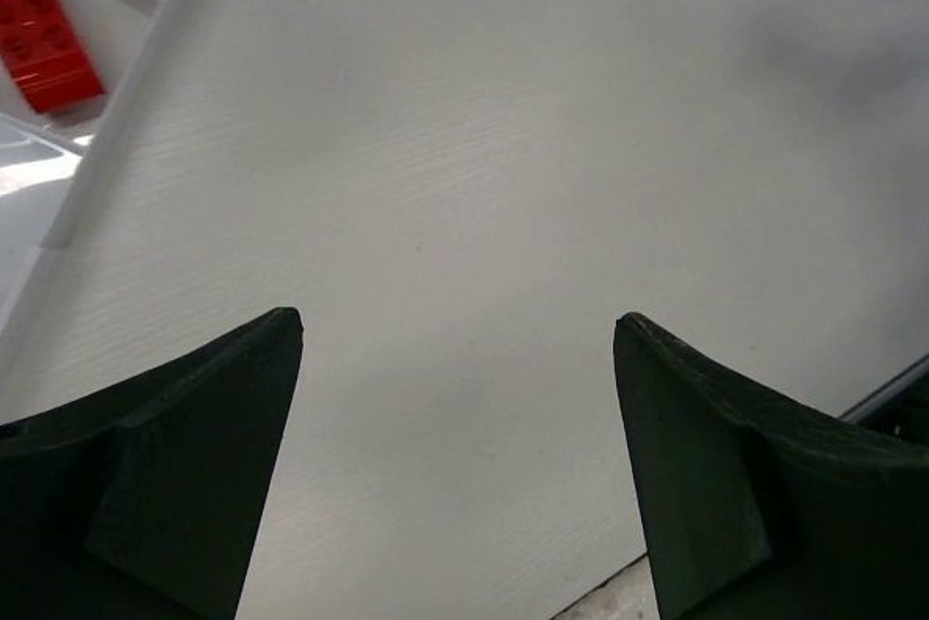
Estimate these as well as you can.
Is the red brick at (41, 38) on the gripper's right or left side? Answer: left
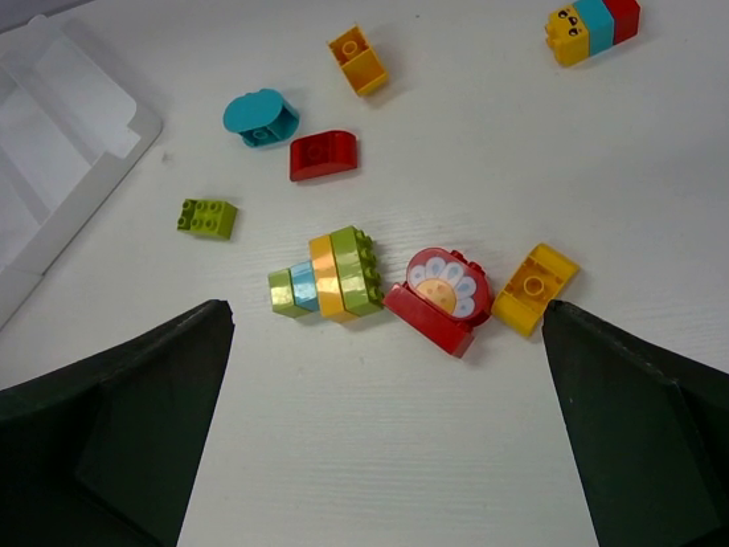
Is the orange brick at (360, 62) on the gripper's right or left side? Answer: left
